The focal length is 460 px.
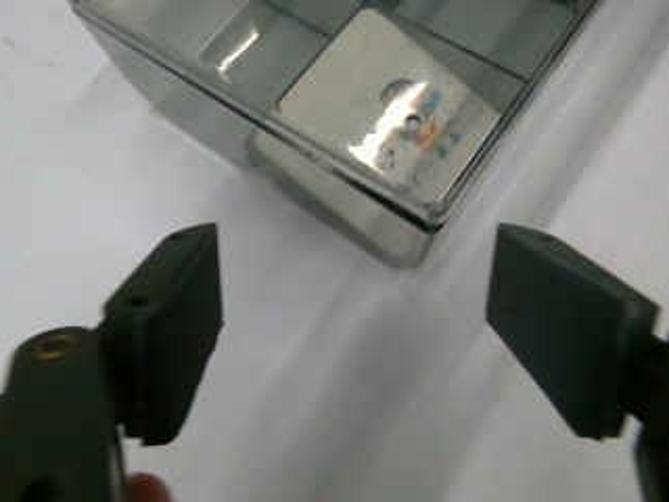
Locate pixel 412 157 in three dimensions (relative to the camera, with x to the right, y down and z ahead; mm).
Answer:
(24, -28, 138)

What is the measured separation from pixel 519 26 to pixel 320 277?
120 mm

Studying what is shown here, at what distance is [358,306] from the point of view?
0.466ft

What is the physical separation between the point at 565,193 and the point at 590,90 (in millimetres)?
42

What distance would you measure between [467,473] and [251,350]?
0.233 feet

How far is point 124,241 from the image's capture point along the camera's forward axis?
15.3 centimetres

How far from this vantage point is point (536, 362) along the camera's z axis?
0.282 ft

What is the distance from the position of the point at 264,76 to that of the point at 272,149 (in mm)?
58

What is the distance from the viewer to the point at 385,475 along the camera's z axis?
127 mm

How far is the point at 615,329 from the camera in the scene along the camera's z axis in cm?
6.7

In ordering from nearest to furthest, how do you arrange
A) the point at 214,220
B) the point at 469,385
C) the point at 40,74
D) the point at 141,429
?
the point at 141,429
the point at 469,385
the point at 214,220
the point at 40,74

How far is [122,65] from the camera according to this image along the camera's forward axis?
14.8 cm

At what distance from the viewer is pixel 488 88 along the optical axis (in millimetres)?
152

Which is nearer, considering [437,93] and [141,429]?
[141,429]

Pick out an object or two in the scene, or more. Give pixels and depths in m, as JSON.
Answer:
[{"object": "shiny square label", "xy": [389, 111], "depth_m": 0.138}]

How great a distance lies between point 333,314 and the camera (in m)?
0.14

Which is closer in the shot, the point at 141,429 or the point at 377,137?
the point at 141,429

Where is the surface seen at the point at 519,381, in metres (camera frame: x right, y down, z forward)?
(0.054, 0.038, 0.132)
